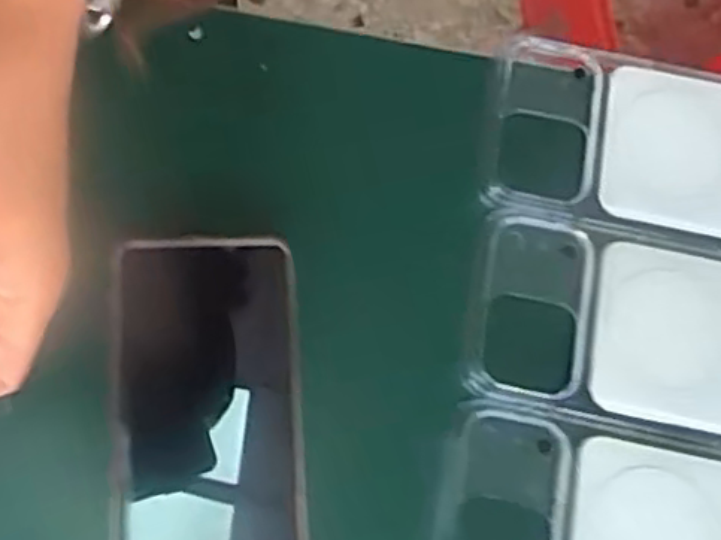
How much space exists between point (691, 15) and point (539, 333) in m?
1.11

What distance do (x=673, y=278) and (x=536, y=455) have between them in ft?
0.32

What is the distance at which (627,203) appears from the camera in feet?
1.32

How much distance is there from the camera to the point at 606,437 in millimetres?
383

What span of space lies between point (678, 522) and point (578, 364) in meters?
0.07

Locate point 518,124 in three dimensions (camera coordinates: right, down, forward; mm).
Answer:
(67, -66, 409)

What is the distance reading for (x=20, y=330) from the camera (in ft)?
0.81

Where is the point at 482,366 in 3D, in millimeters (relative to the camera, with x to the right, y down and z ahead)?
(46, 38, 380)

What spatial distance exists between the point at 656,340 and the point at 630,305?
0.055 ft

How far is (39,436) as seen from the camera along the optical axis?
0.36m

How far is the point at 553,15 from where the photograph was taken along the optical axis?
1205 millimetres

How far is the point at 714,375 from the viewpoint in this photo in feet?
1.31

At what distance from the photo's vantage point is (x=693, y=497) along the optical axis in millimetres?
389

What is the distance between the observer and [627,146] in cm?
40.7

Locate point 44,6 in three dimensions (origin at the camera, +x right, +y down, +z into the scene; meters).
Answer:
(-0.083, -0.069, 0.216)

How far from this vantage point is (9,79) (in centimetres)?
21.1

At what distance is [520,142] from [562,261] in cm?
5.6
